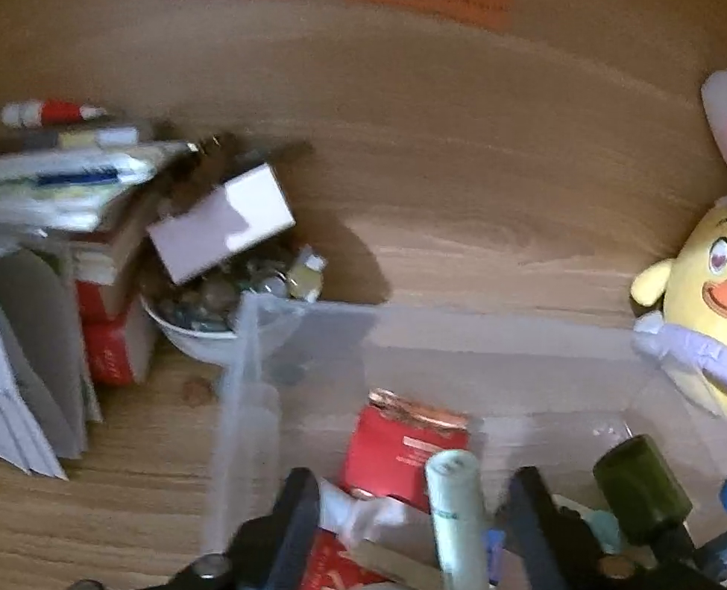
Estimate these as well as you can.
pixel (x=443, y=500) camera distance (m): 0.119
measured depth of pixel (x=476, y=246) (m): 0.338
depth at pixel (x=711, y=191) (m): 0.315
front-most of pixel (x=684, y=454), pixel (x=79, y=213): pixel (x=79, y=213)
distance between pixel (x=476, y=246) and pixel (x=79, y=213) (m): 0.270
distance from camera to pixel (x=96, y=42) (m): 0.218
range to pixel (x=501, y=8) (m): 0.236
